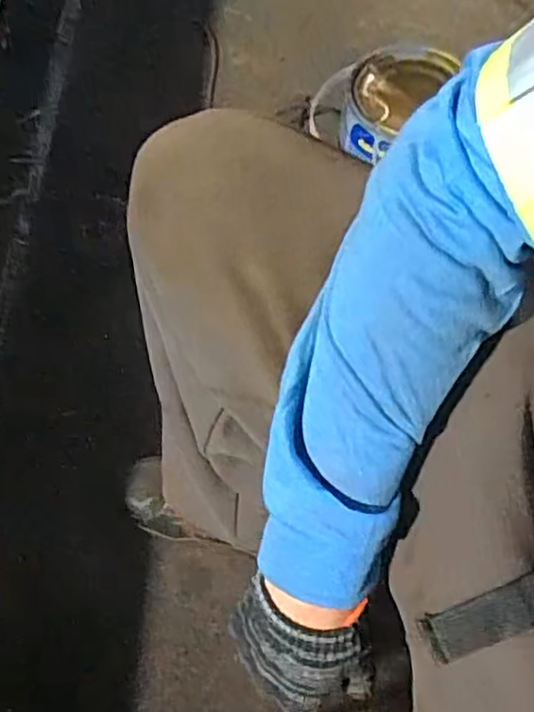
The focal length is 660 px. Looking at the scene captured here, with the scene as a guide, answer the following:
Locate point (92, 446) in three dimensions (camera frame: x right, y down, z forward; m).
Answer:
(-0.210, 0.112, 0.769)

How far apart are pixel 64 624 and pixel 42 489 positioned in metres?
0.16

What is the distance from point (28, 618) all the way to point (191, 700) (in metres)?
0.21

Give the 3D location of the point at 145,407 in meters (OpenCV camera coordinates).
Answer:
(-0.152, 0.069, 0.808)

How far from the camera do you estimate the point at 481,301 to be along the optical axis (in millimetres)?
340

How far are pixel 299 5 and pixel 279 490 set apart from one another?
1.24 m

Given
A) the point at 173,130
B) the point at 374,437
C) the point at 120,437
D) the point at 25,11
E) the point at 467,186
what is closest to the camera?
the point at 467,186

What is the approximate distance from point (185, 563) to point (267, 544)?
17.50 inches

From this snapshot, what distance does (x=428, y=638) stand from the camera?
34.5cm

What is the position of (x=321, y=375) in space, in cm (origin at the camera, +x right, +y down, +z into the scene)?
(2.9, 1.3, 35.9)

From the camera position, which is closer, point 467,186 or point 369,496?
point 467,186

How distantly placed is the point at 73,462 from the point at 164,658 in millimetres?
254

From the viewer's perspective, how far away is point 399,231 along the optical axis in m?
0.34

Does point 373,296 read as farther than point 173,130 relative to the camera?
No

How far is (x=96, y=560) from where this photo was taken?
2.461 ft

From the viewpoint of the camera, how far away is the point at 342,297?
0.35 metres

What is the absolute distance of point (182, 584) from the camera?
764 mm

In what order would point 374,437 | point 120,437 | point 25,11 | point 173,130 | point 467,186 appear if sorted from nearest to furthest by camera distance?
1. point 467,186
2. point 374,437
3. point 173,130
4. point 120,437
5. point 25,11

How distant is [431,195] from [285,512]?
0.17 meters

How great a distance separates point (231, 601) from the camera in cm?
75.7

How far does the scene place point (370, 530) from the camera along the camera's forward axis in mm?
344

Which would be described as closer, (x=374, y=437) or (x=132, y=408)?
(x=374, y=437)

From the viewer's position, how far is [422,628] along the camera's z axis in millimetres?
348
